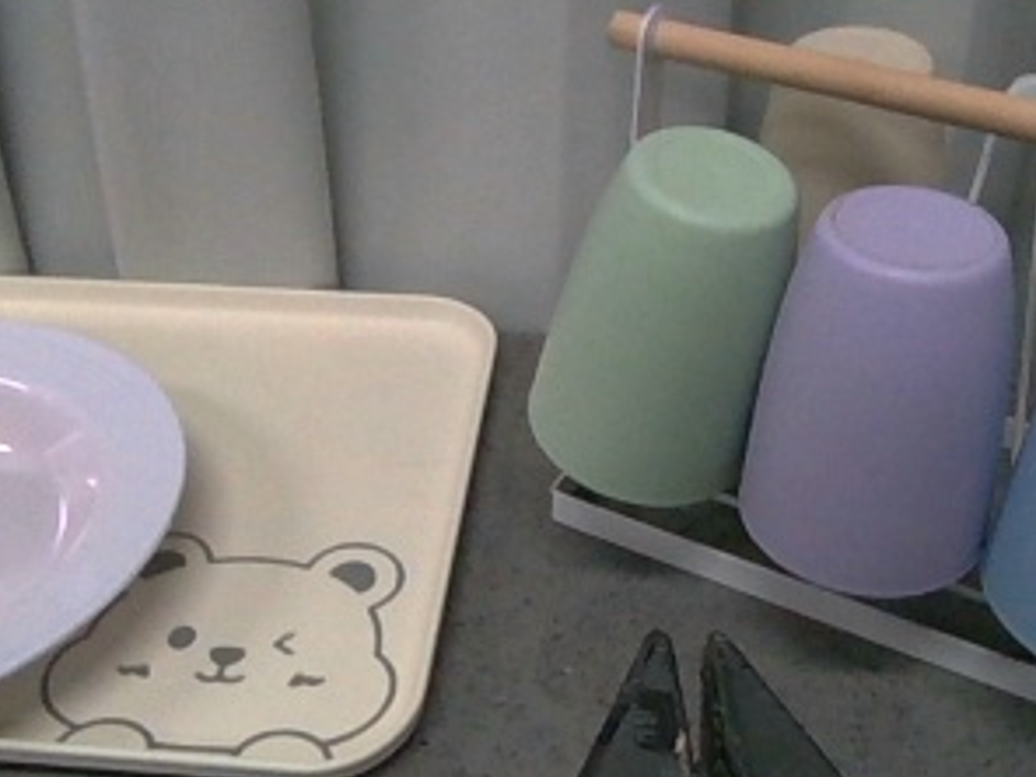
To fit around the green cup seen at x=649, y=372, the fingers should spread 6.7 cm.
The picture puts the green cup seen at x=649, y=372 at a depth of 42.7 cm.
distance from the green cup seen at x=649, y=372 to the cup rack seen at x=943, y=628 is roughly 13.5 cm
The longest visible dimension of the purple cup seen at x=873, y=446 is 12.2 cm.
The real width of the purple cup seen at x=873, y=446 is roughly 7.0 cm.
